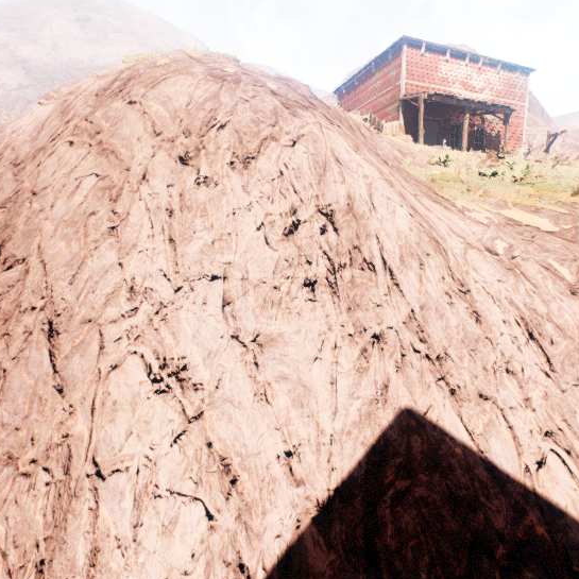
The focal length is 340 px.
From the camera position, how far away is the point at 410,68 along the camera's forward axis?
1814 cm

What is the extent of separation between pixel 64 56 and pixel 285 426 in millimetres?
102941

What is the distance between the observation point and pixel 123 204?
445 cm

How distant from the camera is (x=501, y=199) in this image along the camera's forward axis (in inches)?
242

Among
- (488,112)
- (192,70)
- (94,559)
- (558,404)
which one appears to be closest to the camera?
(94,559)

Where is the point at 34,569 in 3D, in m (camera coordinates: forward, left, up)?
(2.90, 2.01, -2.22)

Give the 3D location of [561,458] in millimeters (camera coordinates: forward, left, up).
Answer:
(3332, -2748, -1700)

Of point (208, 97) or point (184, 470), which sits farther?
point (208, 97)

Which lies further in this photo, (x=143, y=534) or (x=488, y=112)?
(x=488, y=112)

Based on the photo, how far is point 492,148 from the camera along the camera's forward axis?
20950 mm

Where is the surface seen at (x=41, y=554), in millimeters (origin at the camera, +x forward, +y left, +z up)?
(2949, 1991, -2132)

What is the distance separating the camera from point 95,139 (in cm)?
516

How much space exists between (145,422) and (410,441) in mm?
2550

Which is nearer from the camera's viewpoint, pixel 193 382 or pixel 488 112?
pixel 193 382

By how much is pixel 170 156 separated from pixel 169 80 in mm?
1865

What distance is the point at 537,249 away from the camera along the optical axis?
15.6ft

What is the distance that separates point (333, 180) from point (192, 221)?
1.82 metres

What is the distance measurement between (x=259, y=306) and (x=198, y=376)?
94 centimetres

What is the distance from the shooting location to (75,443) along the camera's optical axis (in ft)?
10.8

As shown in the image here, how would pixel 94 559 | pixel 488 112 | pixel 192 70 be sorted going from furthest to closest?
pixel 488 112 → pixel 192 70 → pixel 94 559

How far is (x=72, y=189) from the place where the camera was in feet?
15.6

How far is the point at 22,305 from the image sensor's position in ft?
13.3

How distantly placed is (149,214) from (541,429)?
5.05 meters
